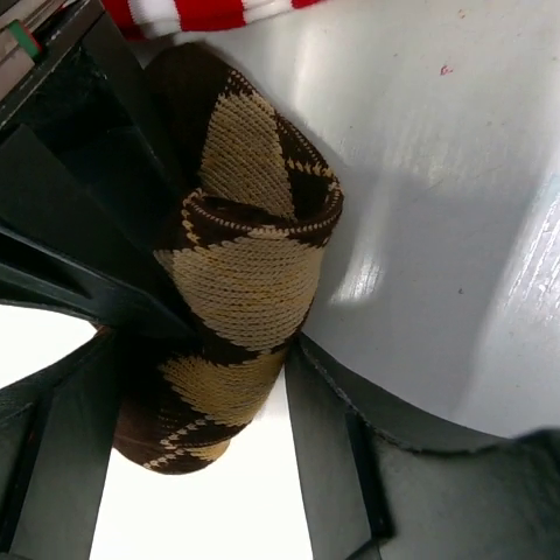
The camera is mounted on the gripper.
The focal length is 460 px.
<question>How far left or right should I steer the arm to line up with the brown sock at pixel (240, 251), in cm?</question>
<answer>1.0 cm right.</answer>
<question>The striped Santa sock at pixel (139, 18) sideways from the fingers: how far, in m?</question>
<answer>0.020 m left.</answer>
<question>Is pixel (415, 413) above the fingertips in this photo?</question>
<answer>No.</answer>
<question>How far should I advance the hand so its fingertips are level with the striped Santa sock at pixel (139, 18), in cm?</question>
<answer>Approx. 6.6 cm.</answer>
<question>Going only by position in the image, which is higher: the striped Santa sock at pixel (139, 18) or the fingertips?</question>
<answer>The striped Santa sock at pixel (139, 18).</answer>
